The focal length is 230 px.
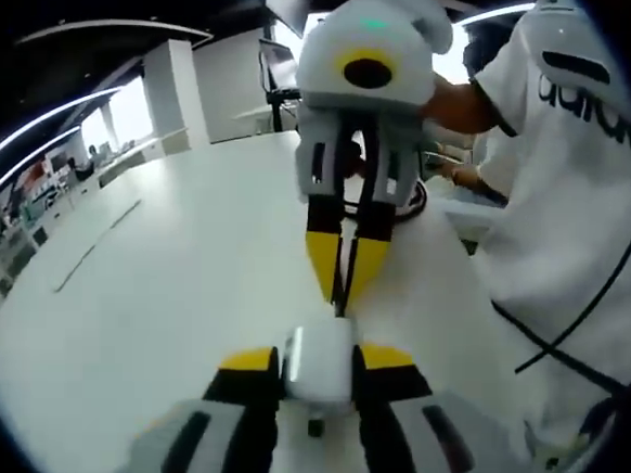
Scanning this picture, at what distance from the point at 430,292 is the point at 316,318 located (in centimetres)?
9.3

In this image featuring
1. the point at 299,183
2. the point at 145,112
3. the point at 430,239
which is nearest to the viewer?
the point at 299,183

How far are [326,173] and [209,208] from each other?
0.795 ft

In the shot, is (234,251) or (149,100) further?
(149,100)

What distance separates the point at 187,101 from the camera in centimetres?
332.7

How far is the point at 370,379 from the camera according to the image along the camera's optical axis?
75 mm

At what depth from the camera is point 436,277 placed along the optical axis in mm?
173

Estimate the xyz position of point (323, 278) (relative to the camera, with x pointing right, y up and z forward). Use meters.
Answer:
(0.005, -0.026, 0.142)

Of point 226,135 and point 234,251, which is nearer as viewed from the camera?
point 234,251

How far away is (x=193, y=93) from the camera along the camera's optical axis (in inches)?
136.09

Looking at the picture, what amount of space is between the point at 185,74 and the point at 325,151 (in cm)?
498.9

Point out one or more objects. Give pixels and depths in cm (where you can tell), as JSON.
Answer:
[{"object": "black Type-C cable", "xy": [340, 308]}, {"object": "white shirt", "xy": [578, 199]}, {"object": "white charger adapter", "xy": [319, 363], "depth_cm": 9.2}]

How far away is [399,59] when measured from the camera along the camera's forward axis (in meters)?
0.08

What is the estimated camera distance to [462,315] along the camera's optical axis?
0.14m

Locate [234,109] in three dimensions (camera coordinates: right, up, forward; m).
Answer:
(-1.799, 2.874, 4.336)

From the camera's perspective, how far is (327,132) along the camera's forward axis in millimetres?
133

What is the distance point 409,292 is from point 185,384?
0.594 ft

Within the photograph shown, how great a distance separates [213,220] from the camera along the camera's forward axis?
285 millimetres
